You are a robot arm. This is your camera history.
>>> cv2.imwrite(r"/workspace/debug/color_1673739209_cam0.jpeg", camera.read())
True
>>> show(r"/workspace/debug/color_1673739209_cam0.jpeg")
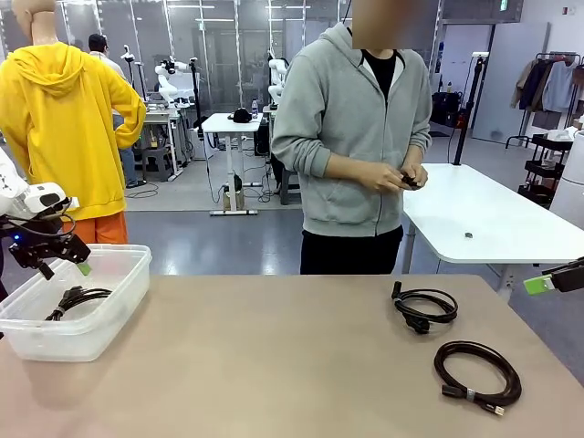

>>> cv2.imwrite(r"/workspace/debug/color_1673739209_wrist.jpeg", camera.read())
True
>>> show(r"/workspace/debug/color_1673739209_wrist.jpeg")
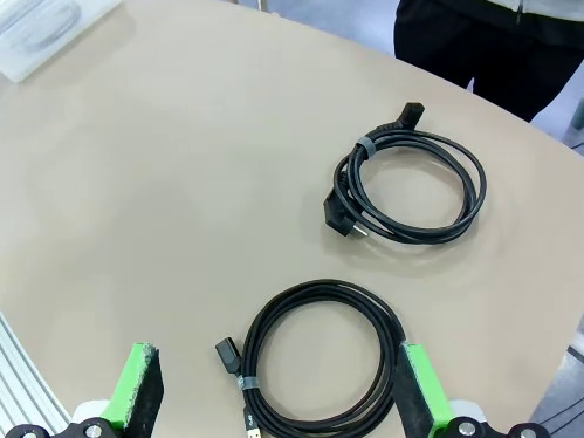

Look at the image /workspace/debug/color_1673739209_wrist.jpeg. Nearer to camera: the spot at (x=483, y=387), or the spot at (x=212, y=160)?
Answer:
The spot at (x=483, y=387).
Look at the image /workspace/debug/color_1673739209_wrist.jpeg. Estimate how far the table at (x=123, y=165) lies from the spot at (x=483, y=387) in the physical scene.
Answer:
494 mm.
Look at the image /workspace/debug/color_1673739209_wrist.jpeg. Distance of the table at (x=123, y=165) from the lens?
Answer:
526 mm.
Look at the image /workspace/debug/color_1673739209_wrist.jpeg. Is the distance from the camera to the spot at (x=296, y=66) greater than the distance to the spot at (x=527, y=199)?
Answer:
Yes.
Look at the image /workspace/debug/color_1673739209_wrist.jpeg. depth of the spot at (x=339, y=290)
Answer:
387 mm.
